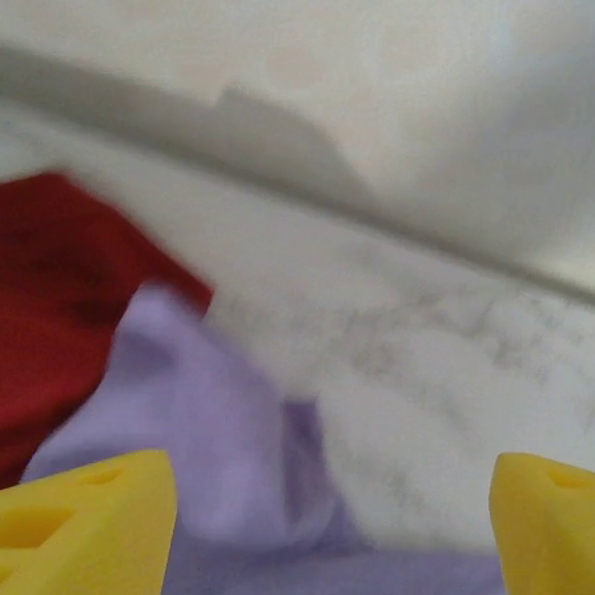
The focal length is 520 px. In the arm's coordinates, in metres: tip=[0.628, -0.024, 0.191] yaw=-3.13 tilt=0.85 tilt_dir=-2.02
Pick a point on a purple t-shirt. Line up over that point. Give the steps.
Purple t-shirt: at (272, 562)
Spot straight below the gripper: (171, 451)
Gap right in the picture ≈ 0.052 m
Gap up in the picture ≈ -0.053 m
Picture right, in the arm's axes = (cos(yaw), sin(yaw)) = (cos(-3.13), sin(-3.13)) = (-1.000, -0.012)
Picture up, in the arm's axes = (-sin(yaw), cos(yaw)) = (0.012, -1.000)
Move = gap right * picture right + gap up * picture up = 0.052 * (-1.000, -0.012) + (-0.053) * (0.012, -1.000) = (-0.053, 0.052) m
Goal = tip + move = (0.628, -0.024) + (-0.053, 0.052) = (0.575, 0.028) m
Distance to move = sqrt((-0.053)^2 + 0.052^2) = 0.074 m
Already lined up (within 0.02 m)? 0.074 >= 0.02, so no
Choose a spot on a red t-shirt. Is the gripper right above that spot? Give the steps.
Red t-shirt: at (24, 269)
Spot straight below the gripper: (171, 451)
Gap right in the picture ≈ -0.067 m
Gap up in the picture ≈ 0.071 m
Picture right, in the arm's axes = (cos(yaw), sin(yaw)) = (cos(-3.13), sin(-3.13)) = (-1.000, -0.012)
Picture up, in the arm's axes = (-sin(yaw), cos(yaw)) = (0.012, -1.000)
Move = gap right * picture right + gap up * picture up = -0.067 * (-1.000, -0.012) + 0.071 * (0.012, -1.000) = (0.068, -0.070) m
Goal = tip + move = (0.628, -0.024) + (0.068, -0.070) = (0.696, -0.094) m
Distance to move = sqrt(0.068^2 + (-0.070)^2) = 0.098 m
Lined up (within 0.02 m)? 0.098 >= 0.02, so no
